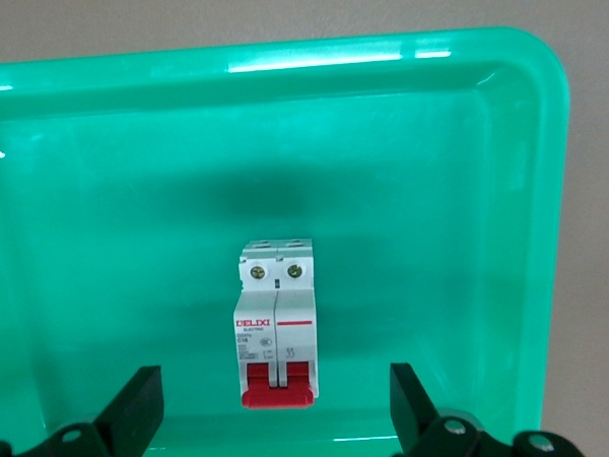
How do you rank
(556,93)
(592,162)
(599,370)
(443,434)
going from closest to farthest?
(443,434) < (556,93) < (592,162) < (599,370)

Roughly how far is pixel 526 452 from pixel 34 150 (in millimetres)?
259

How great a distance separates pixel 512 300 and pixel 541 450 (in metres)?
0.137

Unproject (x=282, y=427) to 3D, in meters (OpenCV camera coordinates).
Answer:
(-0.015, 0.133, 0.261)

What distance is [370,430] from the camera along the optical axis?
26.1 cm

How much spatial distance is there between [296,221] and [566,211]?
0.516ft

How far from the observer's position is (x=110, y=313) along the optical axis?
9.51 inches

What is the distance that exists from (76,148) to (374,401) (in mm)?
238

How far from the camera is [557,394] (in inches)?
10.10

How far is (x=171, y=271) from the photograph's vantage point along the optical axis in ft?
0.771

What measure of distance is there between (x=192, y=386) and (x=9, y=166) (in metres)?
0.171

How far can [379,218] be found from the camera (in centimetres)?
22.7

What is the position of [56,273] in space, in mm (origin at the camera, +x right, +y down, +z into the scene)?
(-151, 27, 235)

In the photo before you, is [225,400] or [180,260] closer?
[180,260]

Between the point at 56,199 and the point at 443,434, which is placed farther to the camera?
the point at 56,199

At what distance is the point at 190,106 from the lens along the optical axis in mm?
210

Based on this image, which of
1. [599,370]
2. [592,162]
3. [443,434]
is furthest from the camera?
[599,370]

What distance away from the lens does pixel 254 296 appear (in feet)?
0.618

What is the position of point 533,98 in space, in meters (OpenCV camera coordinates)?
(0.107, -0.061, 0.183)

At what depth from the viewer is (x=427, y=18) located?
0.669 ft

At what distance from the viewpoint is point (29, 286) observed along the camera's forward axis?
23.8 cm

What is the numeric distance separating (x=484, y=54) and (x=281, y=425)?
246mm
